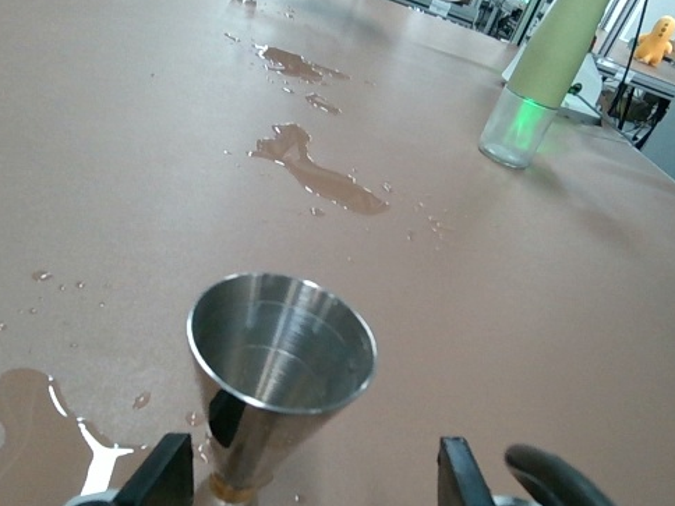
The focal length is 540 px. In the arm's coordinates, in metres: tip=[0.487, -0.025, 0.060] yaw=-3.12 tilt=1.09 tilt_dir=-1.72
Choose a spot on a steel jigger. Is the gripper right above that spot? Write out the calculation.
Steel jigger: at (282, 347)
Going straight down, the gripper lands at: (314, 473)
Error right in the picture ≈ -0.019 m
Error up in the picture ≈ 0.016 m
Picture right, in the arm's axes = (cos(yaw), sin(yaw)) = (cos(-3.12), sin(-3.12)) = (-1.000, -0.022)
Picture up, in the arm's axes = (-sin(yaw), cos(yaw)) = (0.022, -1.000)
Move = error right × picture right + error up × picture up = -0.019 × (-1.000, -0.022) + 0.016 × (0.022, -1.000) = (0.019, -0.016) m
Target = tip + move = (0.487, -0.025) + (0.019, -0.016) = (0.506, -0.041) m
Length of the move = √(0.019² + (-0.016)²) = 0.025 m
Lined up (within 0.02 m)? 0.025 ≥ 0.02, so no
